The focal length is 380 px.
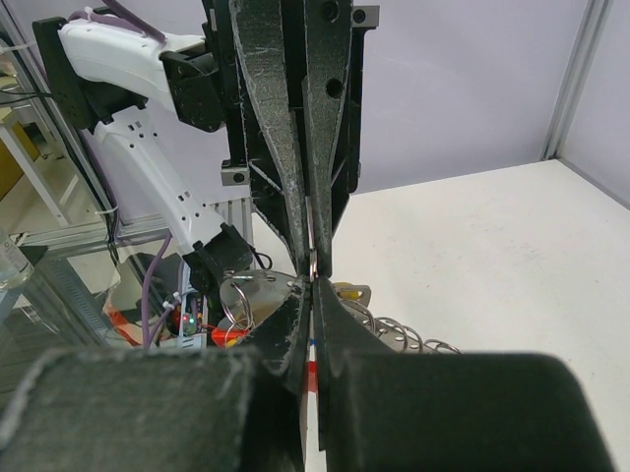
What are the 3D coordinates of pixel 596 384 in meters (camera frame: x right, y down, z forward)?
(0.343, 0.180, 0.465)

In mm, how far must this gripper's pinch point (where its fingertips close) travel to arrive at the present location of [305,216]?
27

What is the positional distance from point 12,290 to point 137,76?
1.948ft

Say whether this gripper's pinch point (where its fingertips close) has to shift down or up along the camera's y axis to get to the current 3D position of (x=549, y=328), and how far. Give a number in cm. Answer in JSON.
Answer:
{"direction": "down", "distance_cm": 10.9}

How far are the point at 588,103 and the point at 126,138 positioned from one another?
876mm

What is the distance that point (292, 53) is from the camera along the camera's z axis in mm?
166

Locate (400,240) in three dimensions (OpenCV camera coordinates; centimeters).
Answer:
(15.3, 0.3, 70.4)

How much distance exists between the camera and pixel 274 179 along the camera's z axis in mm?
197

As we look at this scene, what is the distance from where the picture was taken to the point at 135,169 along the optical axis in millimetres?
480

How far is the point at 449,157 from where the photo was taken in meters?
0.885

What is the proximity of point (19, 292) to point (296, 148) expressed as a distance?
803mm

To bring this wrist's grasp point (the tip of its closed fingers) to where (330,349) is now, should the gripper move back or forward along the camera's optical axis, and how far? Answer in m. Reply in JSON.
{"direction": "back", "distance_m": 0.072}

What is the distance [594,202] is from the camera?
29.05 inches

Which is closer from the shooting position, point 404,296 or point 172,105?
point 172,105

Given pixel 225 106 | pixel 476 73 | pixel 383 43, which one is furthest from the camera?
pixel 476 73

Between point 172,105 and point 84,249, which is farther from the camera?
point 84,249

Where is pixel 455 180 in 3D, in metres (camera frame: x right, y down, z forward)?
(0.304, -0.128, 0.839)

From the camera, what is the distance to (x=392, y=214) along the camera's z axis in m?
0.764

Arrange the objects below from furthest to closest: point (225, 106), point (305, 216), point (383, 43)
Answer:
point (383, 43) > point (225, 106) > point (305, 216)

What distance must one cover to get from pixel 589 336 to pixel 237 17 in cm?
58.5

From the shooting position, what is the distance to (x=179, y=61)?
0.975 feet

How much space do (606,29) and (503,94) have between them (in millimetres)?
198

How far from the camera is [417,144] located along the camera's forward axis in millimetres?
850

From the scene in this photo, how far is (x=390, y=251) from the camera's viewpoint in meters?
0.684

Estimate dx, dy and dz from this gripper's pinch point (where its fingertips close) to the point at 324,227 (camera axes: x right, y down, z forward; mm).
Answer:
(5, -22, 3)

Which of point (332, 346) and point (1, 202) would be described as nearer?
point (332, 346)

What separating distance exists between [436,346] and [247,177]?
41.0cm
